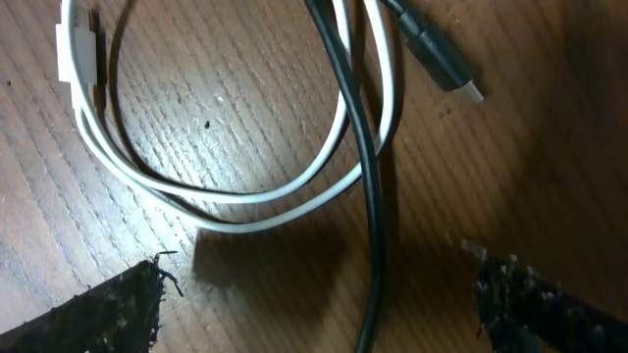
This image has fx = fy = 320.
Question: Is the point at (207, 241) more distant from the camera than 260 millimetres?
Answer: No

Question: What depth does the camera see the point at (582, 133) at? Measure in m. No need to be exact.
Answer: ~0.09 metres

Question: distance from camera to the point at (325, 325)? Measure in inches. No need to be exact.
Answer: ~4 inches

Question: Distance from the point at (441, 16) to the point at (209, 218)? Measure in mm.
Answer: ~95 millimetres

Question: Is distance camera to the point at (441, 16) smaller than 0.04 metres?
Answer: No

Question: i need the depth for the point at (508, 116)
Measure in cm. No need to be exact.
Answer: ~9 centimetres

